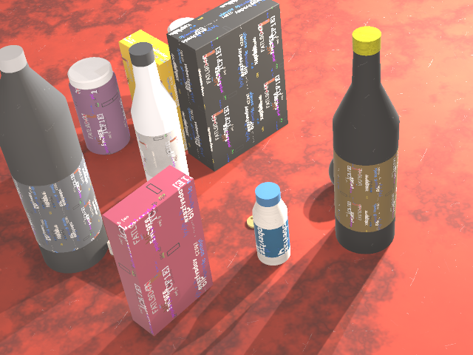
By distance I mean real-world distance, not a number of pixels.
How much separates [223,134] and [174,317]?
289 mm

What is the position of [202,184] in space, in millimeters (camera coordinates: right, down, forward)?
(-49, 10, 1149)

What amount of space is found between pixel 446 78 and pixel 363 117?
17.37 inches

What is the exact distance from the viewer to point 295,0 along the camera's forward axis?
149.7 cm

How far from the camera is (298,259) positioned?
3.370 feet

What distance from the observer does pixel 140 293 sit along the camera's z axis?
0.91 m

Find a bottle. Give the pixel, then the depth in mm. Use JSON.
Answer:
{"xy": [270, 225], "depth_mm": 975}

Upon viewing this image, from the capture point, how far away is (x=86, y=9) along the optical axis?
5.079 feet

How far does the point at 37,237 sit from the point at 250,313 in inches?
11.35

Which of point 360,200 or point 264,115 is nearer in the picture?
point 360,200

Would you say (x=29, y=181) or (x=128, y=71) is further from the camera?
(x=128, y=71)

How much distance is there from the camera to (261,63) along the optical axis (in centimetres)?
112.3

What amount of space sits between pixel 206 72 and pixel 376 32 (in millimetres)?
282

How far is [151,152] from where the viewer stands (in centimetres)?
107.7

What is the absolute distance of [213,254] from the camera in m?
1.05

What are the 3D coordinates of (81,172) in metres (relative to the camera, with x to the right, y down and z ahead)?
(-0.186, -0.006, 0.974)

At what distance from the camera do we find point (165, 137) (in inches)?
41.82
